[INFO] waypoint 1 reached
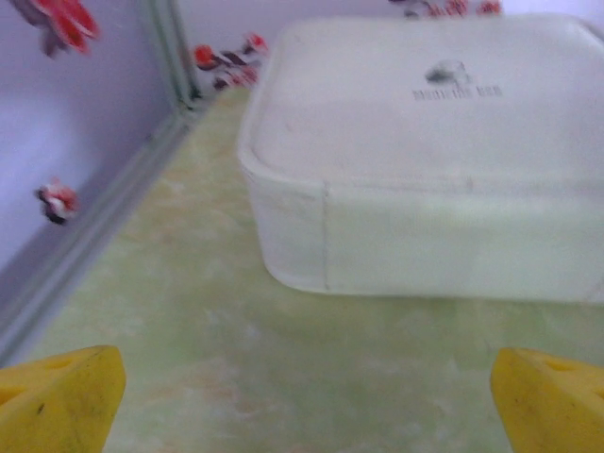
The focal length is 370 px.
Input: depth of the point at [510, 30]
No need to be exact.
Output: Close to 0.29 meters.
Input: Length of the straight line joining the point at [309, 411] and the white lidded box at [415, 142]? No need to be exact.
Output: About 0.15 meters, straight-line.
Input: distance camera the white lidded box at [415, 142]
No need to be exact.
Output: About 0.20 meters from the camera.
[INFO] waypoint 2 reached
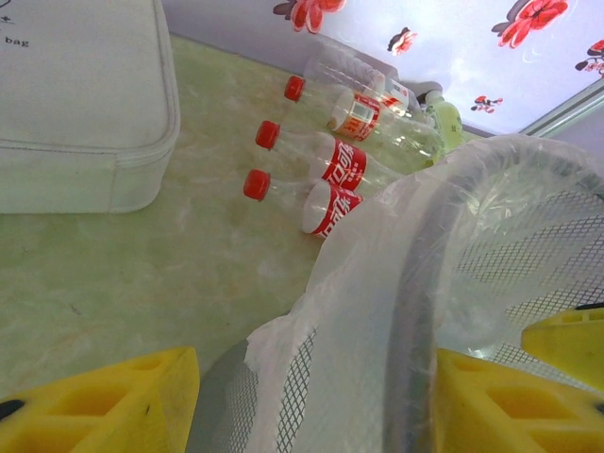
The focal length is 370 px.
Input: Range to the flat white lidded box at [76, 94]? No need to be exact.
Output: About 0.27 meters from the camera.
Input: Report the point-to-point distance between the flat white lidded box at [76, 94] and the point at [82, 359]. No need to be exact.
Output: roughly 0.20 meters
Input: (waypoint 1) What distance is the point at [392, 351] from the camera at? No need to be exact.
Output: 0.21 meters or so.
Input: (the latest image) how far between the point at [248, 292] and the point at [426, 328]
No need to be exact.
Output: 0.30 meters
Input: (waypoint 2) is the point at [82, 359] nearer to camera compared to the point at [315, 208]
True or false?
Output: true
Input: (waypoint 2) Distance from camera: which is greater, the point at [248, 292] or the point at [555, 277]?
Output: That's the point at [248, 292].
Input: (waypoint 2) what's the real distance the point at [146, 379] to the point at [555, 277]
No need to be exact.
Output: Close to 0.22 meters.
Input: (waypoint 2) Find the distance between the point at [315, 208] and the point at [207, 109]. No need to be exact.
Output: About 0.18 meters, straight-line.
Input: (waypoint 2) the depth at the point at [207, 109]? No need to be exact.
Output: Looks like 0.44 meters.
